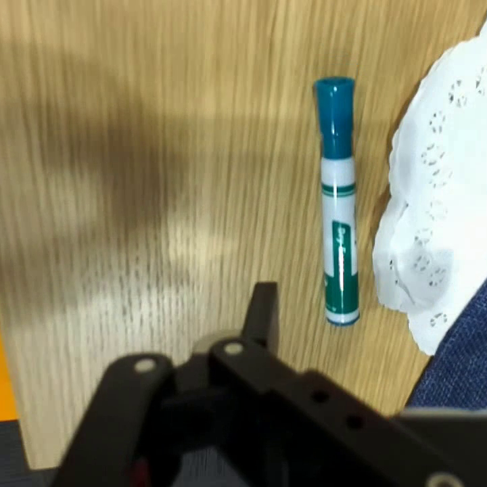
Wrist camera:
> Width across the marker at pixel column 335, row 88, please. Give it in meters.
0.016m
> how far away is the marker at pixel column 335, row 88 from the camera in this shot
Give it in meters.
0.208m
